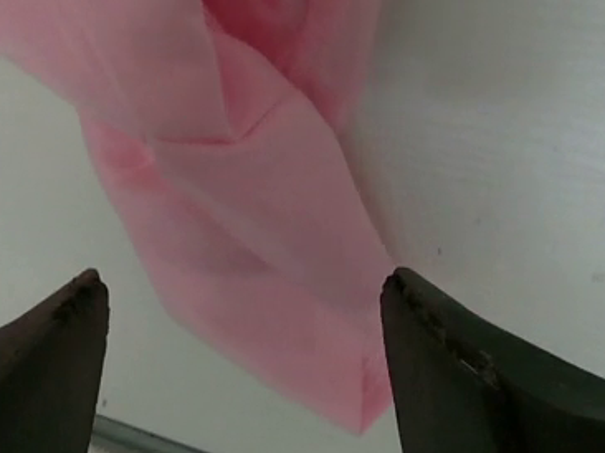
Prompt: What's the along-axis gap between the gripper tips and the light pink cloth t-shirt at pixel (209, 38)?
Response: The approach depth from the fingertips to the light pink cloth t-shirt at pixel (209, 38) is about 6.7 centimeters.

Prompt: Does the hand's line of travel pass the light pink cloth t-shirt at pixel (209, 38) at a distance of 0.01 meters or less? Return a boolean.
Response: false

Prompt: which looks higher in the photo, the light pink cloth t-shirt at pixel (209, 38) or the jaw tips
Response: In the photo, the light pink cloth t-shirt at pixel (209, 38) appears higher than the jaw tips.

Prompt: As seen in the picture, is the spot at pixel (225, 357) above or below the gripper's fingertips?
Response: In the picture, the spot at pixel (225, 357) is below the gripper's fingertips.

